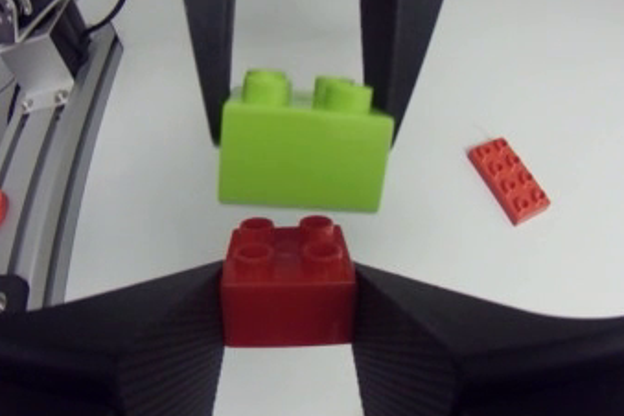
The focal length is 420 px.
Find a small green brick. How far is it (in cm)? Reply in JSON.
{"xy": [304, 142], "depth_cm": 7.5}
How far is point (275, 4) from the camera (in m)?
0.432
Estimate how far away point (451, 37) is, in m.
0.371
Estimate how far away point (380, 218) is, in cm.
26.5
